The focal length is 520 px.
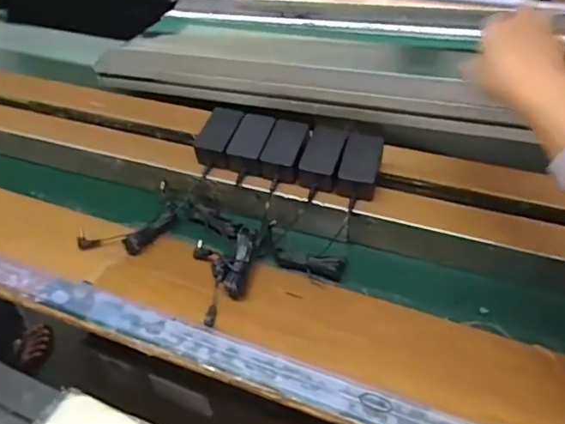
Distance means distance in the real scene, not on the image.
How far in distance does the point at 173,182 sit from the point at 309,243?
0.20 m

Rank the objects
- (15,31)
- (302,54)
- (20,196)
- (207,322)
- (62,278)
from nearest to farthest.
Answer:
(207,322) < (62,278) < (20,196) < (302,54) < (15,31)

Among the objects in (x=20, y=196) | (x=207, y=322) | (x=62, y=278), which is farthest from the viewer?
(x=20, y=196)

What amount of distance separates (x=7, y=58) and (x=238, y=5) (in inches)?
18.10

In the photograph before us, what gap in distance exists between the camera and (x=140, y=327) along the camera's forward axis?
53.7cm

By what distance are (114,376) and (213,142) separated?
0.47 m

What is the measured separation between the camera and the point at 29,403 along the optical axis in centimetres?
57.0

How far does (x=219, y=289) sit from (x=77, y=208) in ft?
0.79

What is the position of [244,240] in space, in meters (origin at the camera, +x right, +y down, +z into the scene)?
(-0.042, 0.032, 0.587)

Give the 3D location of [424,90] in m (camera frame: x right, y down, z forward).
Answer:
(0.177, -0.151, 0.649)

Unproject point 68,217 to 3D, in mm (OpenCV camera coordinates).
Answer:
(-261, 7, 640)

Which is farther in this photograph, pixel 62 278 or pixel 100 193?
pixel 100 193

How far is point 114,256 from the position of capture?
0.61 m

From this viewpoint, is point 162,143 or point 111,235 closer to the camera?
point 111,235

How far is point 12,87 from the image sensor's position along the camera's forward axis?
783mm

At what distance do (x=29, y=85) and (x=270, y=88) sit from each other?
0.37 metres

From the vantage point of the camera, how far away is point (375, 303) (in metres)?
0.55

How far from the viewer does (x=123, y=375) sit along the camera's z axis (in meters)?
0.86

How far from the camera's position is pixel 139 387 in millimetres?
853

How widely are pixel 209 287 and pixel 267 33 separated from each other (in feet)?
1.59

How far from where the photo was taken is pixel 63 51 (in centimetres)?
99.7

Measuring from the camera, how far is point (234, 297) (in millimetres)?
556

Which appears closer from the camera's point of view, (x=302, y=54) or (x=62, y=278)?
(x=62, y=278)
